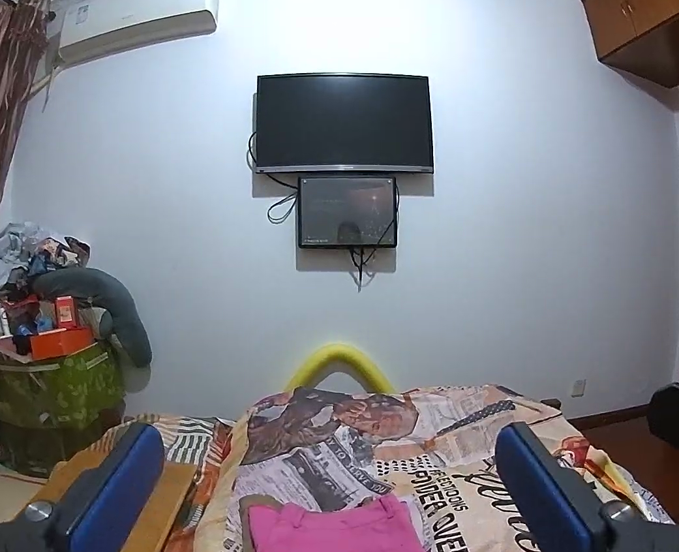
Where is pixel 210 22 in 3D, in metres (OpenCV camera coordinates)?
(-0.586, -1.202, 1.538)

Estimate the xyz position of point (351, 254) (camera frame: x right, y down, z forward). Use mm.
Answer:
(53, -90, 1699)

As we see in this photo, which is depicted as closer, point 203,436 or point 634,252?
point 203,436

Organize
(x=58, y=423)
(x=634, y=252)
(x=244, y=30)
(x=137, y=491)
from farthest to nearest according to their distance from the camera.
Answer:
(x=634, y=252)
(x=244, y=30)
(x=58, y=423)
(x=137, y=491)

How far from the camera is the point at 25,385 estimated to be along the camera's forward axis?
3.874ft

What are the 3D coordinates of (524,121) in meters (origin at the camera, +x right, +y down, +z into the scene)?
(0.885, -0.759, 1.691)

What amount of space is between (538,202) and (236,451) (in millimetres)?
1662

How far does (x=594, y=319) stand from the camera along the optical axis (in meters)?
1.794

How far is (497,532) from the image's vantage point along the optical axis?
1.575 ft

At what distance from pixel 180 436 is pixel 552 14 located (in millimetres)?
2617

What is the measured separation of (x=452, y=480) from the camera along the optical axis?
66.5 centimetres

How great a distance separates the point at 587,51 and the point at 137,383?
2.955m

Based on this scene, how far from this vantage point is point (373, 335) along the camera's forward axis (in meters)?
1.730

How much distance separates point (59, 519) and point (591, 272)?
2187 mm

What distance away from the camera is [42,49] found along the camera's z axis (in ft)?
4.919

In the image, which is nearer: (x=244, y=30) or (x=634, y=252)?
(x=244, y=30)

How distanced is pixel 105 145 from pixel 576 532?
2049mm

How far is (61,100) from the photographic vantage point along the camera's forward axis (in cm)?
157.3

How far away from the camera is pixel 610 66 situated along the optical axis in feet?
5.548

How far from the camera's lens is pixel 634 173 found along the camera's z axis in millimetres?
1746

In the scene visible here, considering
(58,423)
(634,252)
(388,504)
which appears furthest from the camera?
(634,252)

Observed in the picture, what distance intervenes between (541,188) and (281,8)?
59.03 inches

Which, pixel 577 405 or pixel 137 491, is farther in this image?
pixel 577 405
